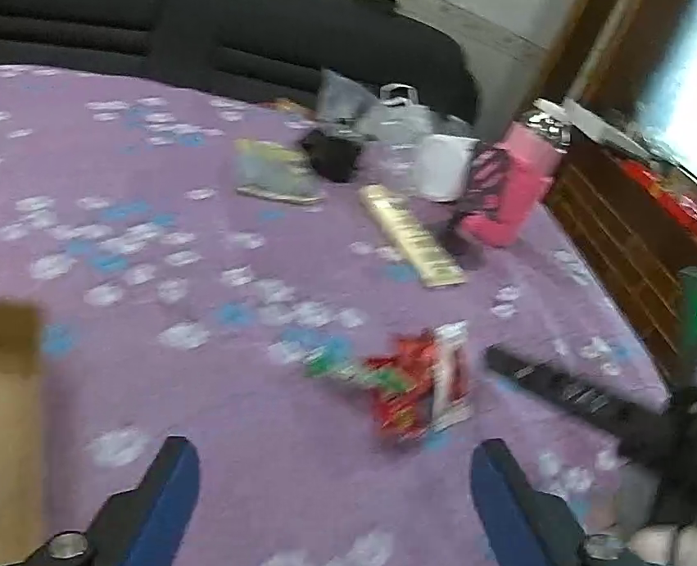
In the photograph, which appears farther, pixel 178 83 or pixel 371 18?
pixel 371 18

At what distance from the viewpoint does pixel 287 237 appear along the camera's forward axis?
1.462 ft

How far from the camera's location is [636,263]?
1.062 metres

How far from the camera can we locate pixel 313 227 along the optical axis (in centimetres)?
47.6

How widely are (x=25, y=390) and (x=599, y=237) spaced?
4.250ft

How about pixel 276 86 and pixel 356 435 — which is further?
pixel 276 86

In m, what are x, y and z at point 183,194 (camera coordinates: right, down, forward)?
(-0.151, -0.082, 0.439)

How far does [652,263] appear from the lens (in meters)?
1.016

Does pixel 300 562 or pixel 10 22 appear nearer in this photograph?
pixel 300 562

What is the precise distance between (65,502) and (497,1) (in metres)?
1.913

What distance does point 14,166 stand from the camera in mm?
378

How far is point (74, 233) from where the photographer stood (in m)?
0.343

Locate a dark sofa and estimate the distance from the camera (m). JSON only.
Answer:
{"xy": [179, 18], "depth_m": 1.196}

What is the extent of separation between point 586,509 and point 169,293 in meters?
0.347

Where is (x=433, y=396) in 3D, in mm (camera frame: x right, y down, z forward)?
(60, 79, 344)

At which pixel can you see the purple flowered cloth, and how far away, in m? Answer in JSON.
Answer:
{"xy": [194, 255], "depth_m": 0.378}

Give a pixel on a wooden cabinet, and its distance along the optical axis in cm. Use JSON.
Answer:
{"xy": [669, 238], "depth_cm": 96.9}

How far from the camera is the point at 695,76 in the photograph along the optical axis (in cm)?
122.6

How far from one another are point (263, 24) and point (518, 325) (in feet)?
3.921

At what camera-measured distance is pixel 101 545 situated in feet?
0.232
